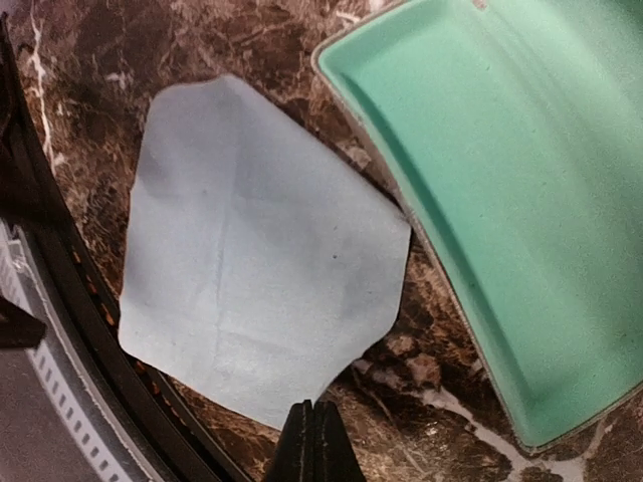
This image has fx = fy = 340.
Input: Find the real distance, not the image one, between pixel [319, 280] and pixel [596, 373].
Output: Estimated: 4.4 inches.
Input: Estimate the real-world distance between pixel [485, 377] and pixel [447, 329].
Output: Approximately 0.9 inches.
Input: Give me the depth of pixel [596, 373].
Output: Its depth is about 3.5 inches.
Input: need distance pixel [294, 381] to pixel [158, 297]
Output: About 3.0 inches, straight-line.
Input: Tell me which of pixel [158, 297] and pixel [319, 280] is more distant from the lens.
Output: Looks like pixel [158, 297].
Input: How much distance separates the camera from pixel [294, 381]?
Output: Close to 5.1 inches.
